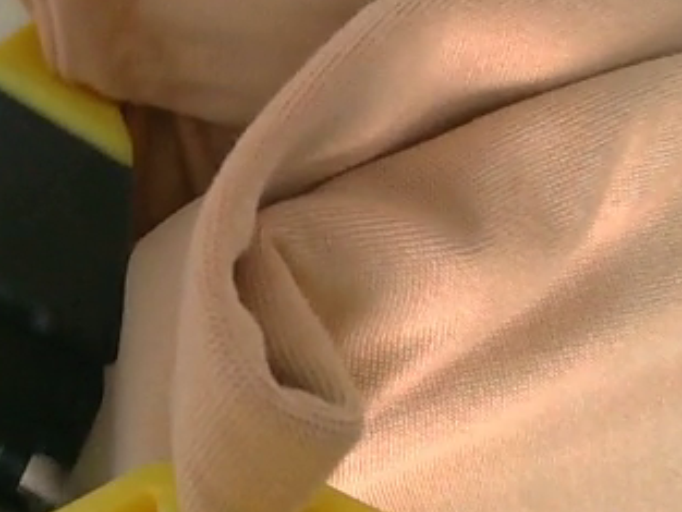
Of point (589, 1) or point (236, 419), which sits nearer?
point (236, 419)

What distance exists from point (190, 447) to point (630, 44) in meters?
0.087

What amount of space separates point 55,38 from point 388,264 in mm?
81

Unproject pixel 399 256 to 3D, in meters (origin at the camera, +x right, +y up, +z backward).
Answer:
(0.007, 0.000, -0.113)

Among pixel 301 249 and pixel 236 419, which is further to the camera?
pixel 301 249

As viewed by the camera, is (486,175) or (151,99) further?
(151,99)

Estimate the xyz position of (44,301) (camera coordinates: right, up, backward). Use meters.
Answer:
(-0.047, -0.007, -0.132)

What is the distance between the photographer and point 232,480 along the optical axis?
69mm

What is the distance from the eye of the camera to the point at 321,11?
0.522 feet

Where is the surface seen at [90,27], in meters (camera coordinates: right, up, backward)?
(-0.047, 0.043, -0.153)

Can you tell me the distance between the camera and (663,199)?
0.433 ft

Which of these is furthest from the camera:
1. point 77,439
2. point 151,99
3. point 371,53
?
point 151,99

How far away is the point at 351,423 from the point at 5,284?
0.262 ft

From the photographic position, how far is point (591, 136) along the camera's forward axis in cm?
12.2

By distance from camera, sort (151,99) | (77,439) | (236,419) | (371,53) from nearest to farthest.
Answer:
1. (236,419)
2. (371,53)
3. (77,439)
4. (151,99)

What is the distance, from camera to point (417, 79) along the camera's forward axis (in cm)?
11.1

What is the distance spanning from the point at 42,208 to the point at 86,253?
1.1cm

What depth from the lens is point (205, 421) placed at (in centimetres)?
6.9

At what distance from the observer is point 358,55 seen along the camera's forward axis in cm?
10.0

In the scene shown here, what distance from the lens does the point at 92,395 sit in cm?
13.4

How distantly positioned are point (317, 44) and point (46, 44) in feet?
0.168

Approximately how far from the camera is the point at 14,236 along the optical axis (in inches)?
5.22

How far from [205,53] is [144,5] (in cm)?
1.5
